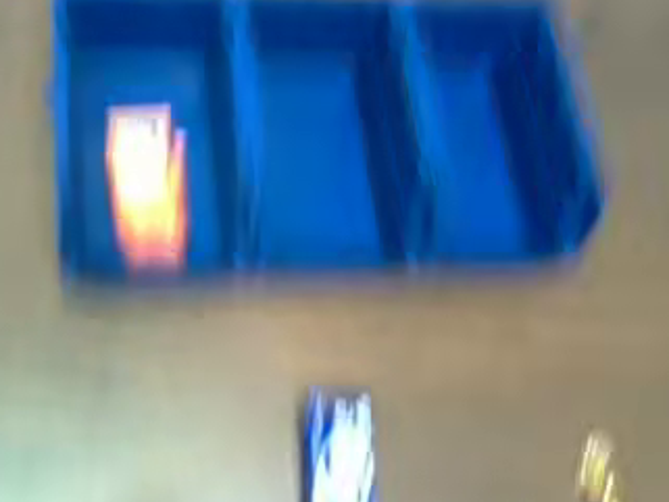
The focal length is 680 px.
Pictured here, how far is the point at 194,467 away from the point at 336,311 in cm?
12.3

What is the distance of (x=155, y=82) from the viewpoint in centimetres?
42.4

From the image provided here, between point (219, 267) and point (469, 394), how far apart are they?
6.67 inches

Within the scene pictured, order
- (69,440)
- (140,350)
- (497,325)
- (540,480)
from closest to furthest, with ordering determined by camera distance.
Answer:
(69,440) < (140,350) < (540,480) < (497,325)

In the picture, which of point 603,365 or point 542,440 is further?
point 603,365

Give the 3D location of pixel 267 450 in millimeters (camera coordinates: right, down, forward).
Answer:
(-37, 111, 367)

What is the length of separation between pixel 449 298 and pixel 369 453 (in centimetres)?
11.2

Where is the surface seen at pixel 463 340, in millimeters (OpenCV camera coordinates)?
(78, 56, 424)

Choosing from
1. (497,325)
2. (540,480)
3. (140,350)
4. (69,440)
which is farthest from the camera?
(497,325)

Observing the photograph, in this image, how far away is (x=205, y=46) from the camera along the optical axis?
43.1 cm

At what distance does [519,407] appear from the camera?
41.8cm

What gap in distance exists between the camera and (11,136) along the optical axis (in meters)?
0.391

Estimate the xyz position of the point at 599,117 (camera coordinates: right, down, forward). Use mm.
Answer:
(189, -95, 519)

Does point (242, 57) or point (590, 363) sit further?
point (590, 363)

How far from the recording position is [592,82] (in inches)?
20.84

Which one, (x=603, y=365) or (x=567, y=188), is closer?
(x=567, y=188)

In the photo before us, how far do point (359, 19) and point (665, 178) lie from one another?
0.254 metres

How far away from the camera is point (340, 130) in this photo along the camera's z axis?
452 millimetres

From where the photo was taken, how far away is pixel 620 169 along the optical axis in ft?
1.661

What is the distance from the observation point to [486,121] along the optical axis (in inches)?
18.89

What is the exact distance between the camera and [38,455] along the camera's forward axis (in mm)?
333

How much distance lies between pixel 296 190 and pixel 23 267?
0.170m

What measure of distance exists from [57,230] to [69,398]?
0.099 metres
